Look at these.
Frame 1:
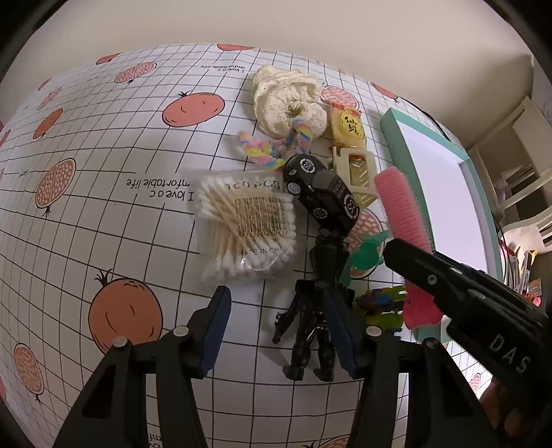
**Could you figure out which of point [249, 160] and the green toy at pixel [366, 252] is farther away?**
Point [249, 160].

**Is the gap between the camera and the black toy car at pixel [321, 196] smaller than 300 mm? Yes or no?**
Yes.

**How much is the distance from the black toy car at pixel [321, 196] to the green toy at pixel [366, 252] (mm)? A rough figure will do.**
Approximately 53 mm.

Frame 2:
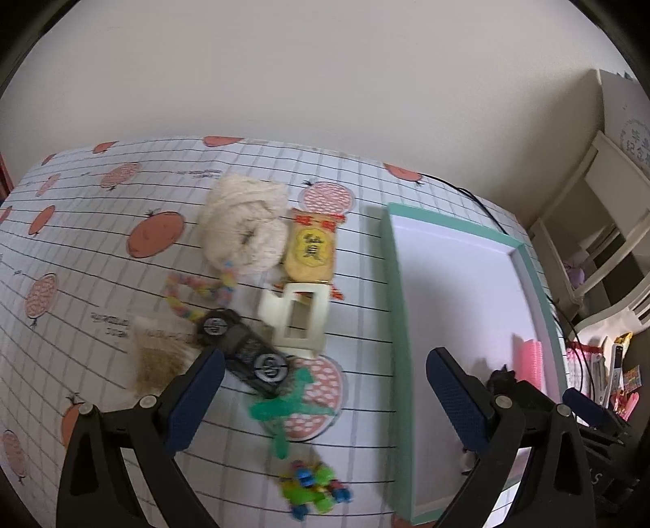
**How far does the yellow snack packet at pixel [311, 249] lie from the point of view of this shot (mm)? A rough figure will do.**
Looks like 202 mm.

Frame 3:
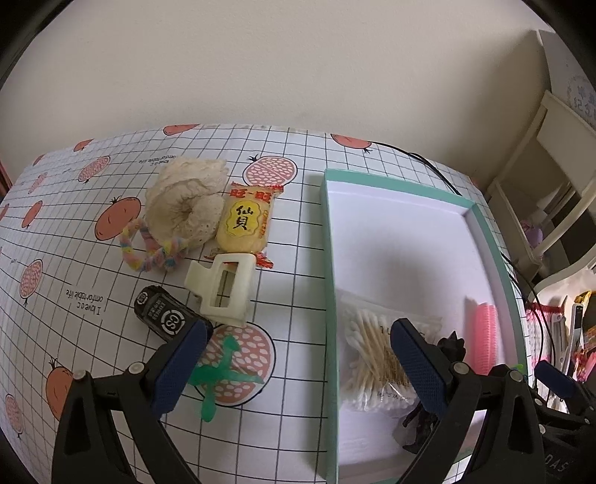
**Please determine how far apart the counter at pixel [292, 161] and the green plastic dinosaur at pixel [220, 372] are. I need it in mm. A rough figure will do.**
I'd say 250 mm.

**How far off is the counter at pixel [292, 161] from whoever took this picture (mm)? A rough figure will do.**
I'd say 278 mm.

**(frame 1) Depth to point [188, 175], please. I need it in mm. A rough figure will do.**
Depth: 162 mm.

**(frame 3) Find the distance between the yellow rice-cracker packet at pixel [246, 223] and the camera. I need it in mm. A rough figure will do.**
Roughly 185 mm from the viewpoint.

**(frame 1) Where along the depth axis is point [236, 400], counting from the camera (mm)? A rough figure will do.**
115 mm, roughly.

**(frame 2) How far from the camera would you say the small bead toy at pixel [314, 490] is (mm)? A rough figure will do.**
I'd estimate 117 mm.

